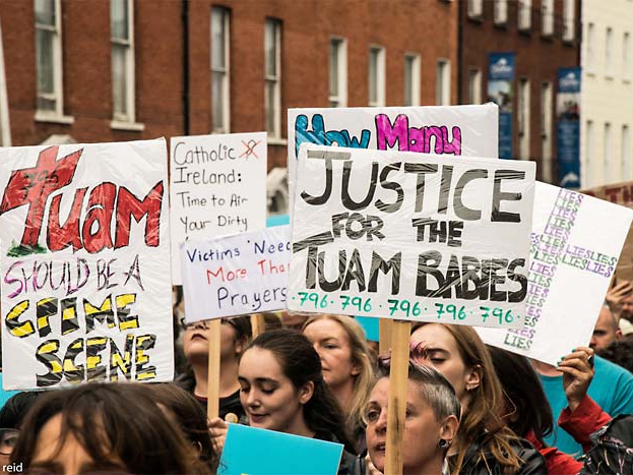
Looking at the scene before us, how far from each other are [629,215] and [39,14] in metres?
16.5

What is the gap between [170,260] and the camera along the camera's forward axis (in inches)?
241

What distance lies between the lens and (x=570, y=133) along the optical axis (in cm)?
4451

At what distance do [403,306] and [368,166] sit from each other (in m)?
0.54

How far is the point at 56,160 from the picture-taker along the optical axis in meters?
6.17

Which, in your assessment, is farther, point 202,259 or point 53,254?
point 202,259

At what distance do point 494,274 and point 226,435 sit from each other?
116 centimetres

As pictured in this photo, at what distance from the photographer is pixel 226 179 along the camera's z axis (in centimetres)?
874

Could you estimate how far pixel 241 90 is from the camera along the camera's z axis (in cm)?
2868

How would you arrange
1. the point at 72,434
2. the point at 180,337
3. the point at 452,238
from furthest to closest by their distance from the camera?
the point at 180,337 → the point at 452,238 → the point at 72,434

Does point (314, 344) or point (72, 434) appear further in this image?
point (314, 344)

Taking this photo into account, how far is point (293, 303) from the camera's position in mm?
5524

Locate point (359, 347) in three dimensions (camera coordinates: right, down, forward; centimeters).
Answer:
(21, 54, 732)

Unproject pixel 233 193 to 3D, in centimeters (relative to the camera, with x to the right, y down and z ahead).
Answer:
(-49, -26, 874)

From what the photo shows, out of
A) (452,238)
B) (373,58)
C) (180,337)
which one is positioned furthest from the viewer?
(373,58)

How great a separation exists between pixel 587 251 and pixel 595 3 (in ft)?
149

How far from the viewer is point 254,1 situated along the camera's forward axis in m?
28.9

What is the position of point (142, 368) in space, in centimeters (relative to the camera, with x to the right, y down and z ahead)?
(-70, 53, 595)

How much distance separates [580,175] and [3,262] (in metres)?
44.1

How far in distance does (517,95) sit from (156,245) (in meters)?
40.3

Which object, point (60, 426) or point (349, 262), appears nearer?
point (60, 426)

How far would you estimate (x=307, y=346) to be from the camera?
6367mm

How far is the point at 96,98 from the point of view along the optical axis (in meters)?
24.3
